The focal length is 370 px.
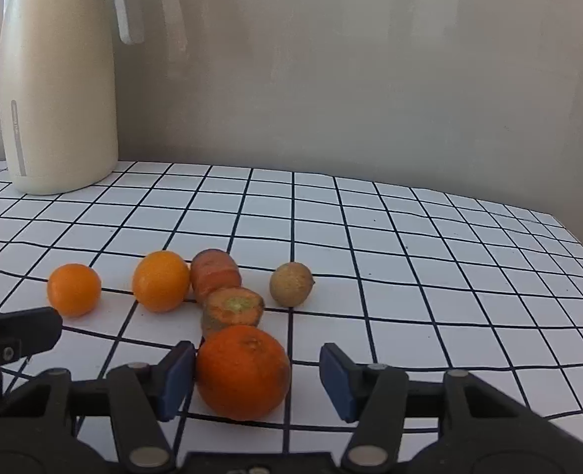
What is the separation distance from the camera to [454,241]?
332mm

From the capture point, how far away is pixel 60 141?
30.3 centimetres

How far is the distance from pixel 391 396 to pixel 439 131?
1.379 ft

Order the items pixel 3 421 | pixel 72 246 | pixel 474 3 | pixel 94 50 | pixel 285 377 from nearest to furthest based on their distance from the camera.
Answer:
1. pixel 3 421
2. pixel 285 377
3. pixel 72 246
4. pixel 94 50
5. pixel 474 3

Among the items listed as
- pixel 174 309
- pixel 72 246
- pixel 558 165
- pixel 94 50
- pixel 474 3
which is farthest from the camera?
pixel 558 165

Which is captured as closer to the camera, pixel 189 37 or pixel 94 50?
pixel 94 50

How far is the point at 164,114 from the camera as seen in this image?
0.423 metres

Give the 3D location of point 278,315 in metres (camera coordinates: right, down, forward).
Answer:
(-0.008, 0.046, 0.218)

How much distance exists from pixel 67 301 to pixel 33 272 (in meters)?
0.071

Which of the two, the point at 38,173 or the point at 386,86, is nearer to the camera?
the point at 38,173

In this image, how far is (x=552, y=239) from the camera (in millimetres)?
376

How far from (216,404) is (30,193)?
1.091 ft

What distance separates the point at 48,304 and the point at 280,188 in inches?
9.95

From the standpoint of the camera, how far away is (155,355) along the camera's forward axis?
17.8cm

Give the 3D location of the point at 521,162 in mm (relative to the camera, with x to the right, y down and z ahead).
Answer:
(319, -107, 437)

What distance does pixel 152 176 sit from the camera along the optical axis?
1.257 ft

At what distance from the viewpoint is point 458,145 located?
433 millimetres

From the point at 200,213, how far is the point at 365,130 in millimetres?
230

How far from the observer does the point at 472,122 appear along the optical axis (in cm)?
41.8

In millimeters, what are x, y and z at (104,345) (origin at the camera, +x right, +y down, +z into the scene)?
(-100, 58, 177)

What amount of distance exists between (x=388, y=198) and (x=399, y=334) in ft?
0.690

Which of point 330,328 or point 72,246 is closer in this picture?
point 330,328

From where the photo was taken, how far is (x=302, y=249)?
286 mm
